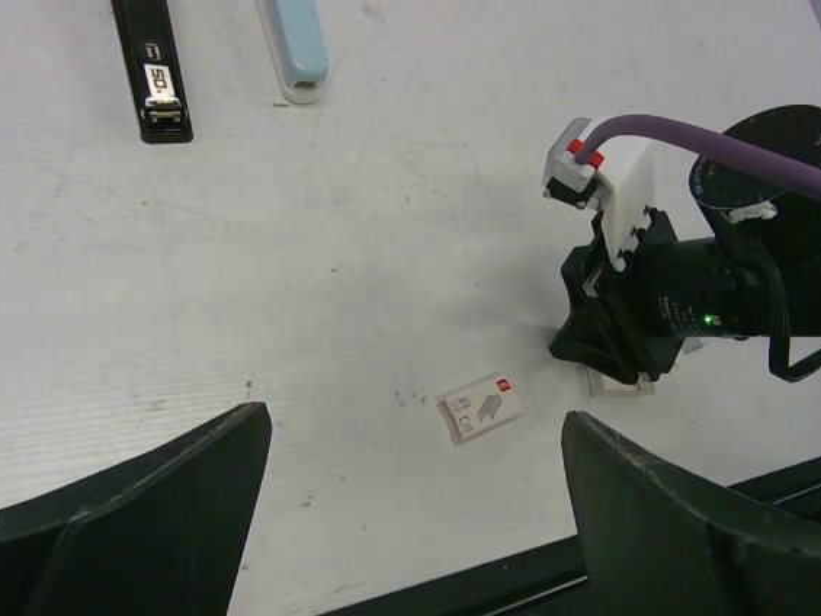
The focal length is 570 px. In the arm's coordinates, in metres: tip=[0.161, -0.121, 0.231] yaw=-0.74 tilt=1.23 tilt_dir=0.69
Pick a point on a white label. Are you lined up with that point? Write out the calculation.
White label: at (156, 73)
Where the gripper would land if lowered straight down: (294, 487)
Gap right in the picture ≈ -0.110 m
Gap up in the picture ≈ 0.239 m
Picture right, in the arm's axes = (cos(yaw), sin(yaw)) = (cos(-0.74), sin(-0.74)) = (0.738, -0.674)
Picture up, in the arm's axes = (-sin(yaw), cos(yaw)) = (0.674, 0.738)
Move = gap right · picture right + gap up · picture up = -0.110 · (0.738, -0.674) + 0.239 · (0.674, 0.738) = (0.080, 0.251) m
Goal = tip + move = (0.161, -0.121) + (0.080, 0.251) = (0.241, 0.130) m
Distance to move = √(0.080² + 0.251²) = 0.263 m
Lined up (within 0.02 m)? 0.263 ≥ 0.02, so no
